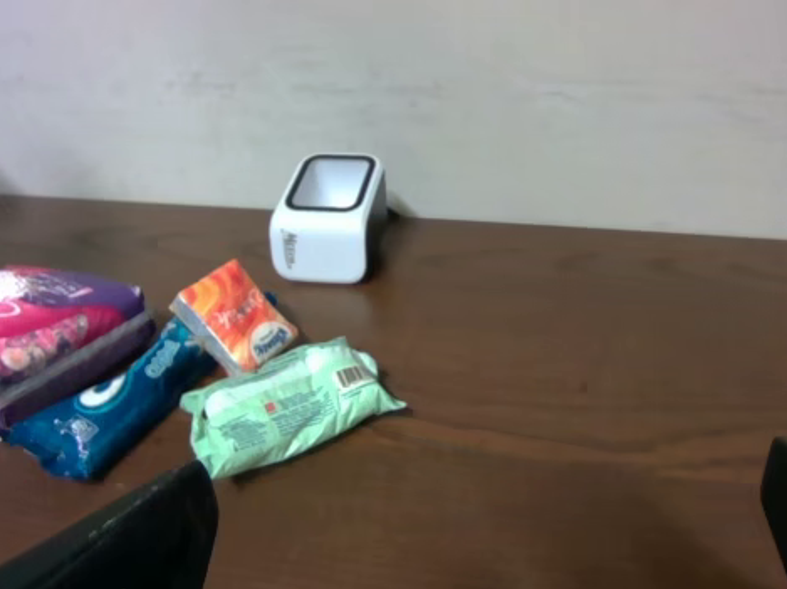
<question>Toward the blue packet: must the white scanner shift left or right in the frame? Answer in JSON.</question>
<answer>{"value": "left"}</answer>
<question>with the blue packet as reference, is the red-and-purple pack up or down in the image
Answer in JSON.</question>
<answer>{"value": "up"}</answer>
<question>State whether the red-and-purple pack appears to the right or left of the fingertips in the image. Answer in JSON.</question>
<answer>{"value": "left"}</answer>
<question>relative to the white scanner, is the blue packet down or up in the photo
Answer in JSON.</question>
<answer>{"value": "down"}</answer>
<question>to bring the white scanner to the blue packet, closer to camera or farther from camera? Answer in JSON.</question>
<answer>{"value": "closer"}</answer>
